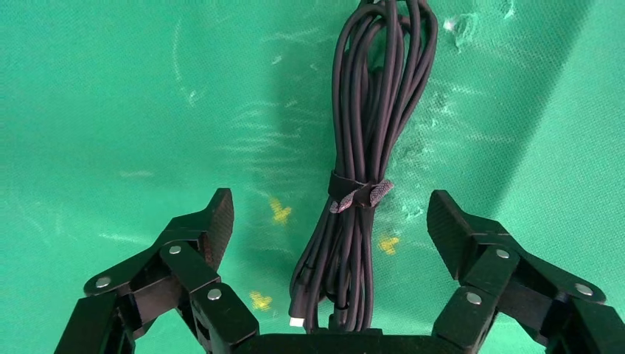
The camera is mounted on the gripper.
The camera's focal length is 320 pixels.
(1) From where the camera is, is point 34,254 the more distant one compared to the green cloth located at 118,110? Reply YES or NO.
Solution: YES.
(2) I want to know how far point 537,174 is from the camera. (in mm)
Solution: 160 mm.
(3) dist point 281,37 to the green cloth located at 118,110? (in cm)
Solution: 9.5 cm.
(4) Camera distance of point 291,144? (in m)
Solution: 0.167 m.
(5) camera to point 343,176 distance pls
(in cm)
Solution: 14.9 cm.
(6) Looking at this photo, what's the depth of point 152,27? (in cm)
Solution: 15.8 cm.
